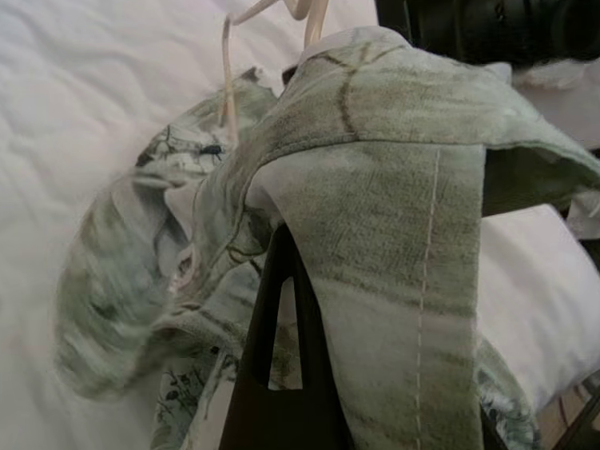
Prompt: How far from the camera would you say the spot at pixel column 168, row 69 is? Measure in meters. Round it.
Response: About 0.50 m

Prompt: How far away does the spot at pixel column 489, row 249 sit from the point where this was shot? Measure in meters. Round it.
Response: About 0.57 m

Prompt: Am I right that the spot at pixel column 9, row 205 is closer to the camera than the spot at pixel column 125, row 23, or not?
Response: Yes

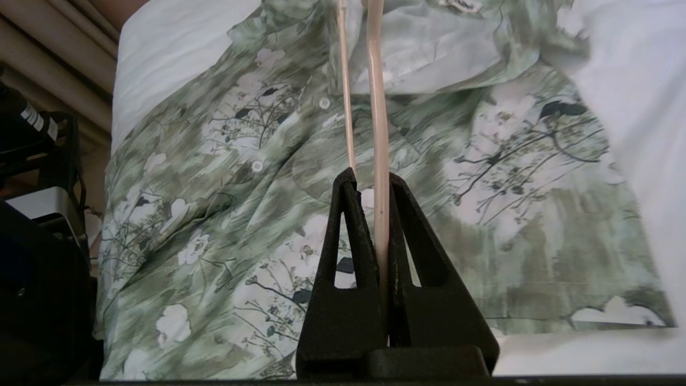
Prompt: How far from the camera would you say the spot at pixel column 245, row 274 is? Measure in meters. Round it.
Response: About 0.31 m

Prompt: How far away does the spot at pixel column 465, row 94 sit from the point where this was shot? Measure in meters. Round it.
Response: About 0.32 m

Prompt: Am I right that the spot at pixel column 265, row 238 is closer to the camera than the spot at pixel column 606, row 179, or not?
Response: No

